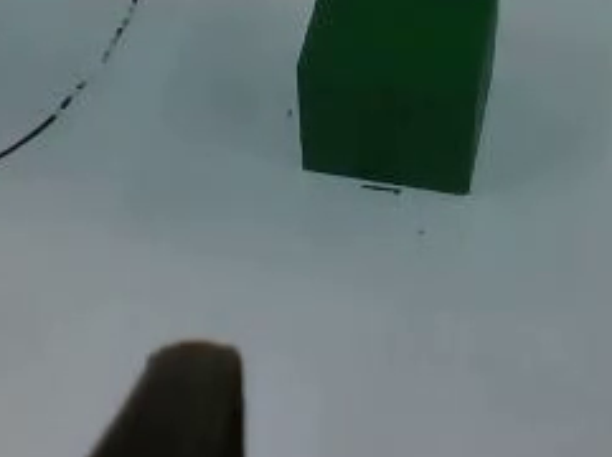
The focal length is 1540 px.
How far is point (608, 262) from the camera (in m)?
0.42
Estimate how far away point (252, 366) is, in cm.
41.0
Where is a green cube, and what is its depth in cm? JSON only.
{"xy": [394, 69], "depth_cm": 40.8}
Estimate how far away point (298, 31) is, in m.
0.49
